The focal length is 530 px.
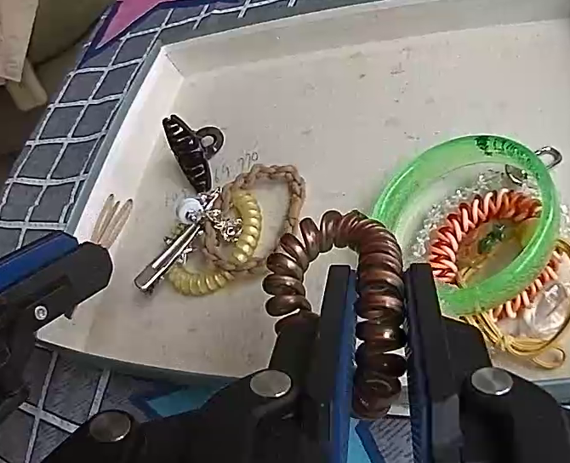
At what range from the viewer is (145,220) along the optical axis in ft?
0.954

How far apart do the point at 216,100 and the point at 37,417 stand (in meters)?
0.219

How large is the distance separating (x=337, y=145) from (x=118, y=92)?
0.694 feet

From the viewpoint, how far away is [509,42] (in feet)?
0.821

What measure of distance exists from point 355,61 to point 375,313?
212 mm

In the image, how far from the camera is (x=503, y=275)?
165mm

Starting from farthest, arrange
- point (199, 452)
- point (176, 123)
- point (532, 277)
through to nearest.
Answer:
1. point (176, 123)
2. point (532, 277)
3. point (199, 452)

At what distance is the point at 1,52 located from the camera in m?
0.894

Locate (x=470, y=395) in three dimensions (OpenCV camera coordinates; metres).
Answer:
(0.027, 0.026, 0.075)

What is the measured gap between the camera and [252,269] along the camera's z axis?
0.236 meters

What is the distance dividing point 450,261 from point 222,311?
4.12 inches

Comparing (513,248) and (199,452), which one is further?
(513,248)

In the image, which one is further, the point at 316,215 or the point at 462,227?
the point at 316,215

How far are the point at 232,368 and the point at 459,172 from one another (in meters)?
0.132

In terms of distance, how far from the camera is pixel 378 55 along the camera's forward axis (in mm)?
283

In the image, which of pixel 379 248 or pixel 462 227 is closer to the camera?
pixel 379 248

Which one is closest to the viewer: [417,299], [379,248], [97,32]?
[417,299]

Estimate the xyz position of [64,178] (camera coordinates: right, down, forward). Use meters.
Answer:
(-0.161, -0.033, 0.356)

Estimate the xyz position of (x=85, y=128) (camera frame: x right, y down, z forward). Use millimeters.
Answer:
(-157, -74, 381)

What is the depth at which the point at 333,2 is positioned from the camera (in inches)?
11.06

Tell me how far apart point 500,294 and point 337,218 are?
6.8 cm

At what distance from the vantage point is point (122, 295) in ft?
0.884

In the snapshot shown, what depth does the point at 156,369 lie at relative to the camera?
0.198 meters
